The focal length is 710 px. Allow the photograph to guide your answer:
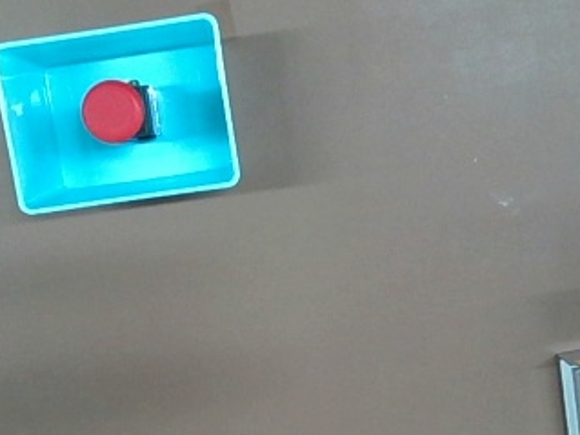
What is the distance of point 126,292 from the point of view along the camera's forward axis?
0.528 metres

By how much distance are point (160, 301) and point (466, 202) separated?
23.9 cm

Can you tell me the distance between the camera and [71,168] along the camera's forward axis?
0.517 metres

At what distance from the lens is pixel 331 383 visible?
0.537 metres

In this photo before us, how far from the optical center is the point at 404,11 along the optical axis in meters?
0.506

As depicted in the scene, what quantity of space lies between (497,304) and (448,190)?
9.5 cm

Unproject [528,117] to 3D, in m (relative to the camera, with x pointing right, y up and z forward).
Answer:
(0.173, 0.072, 0.515)

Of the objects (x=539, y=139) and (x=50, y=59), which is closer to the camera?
(x=50, y=59)

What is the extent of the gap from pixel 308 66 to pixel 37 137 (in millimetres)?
196

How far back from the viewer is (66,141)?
0.514 meters

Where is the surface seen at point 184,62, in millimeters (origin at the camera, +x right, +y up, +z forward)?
(-76, 111, 509)

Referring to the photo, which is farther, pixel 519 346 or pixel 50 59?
pixel 519 346

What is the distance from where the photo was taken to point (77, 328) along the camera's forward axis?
531mm

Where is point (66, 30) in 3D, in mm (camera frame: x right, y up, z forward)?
(-161, 135, 506)

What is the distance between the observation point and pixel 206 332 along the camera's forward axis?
20.96 inches

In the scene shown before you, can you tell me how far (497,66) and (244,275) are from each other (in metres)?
0.238

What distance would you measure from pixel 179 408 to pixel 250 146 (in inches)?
8.19

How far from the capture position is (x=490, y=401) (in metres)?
0.540

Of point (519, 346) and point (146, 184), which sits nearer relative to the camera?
point (146, 184)

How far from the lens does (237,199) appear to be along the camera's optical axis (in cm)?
52.1

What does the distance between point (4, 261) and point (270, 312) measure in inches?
8.01
